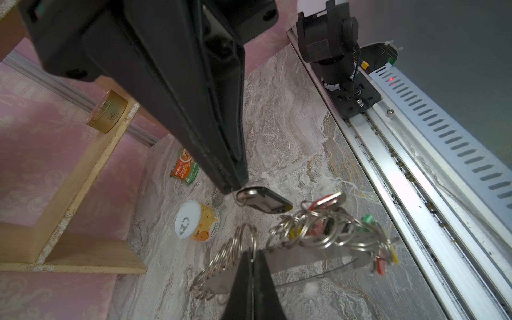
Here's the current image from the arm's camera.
how big is the can lengthwise
In inches, please. A rough figure will do. Digits only.
Answer: 4
how far away is the can from the camera in this shot
In inches, please. A rough figure will do. Digits only.
Answer: 14
